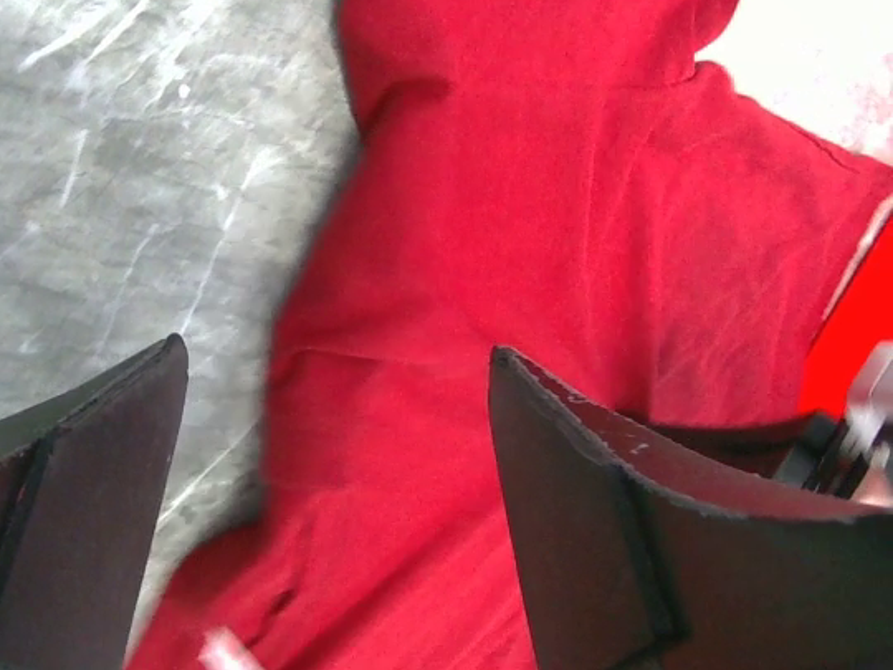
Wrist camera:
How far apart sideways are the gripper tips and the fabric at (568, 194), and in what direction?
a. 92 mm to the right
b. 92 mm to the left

a

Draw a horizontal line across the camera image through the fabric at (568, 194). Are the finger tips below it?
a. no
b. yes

b

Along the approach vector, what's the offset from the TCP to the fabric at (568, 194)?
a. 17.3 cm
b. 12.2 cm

b

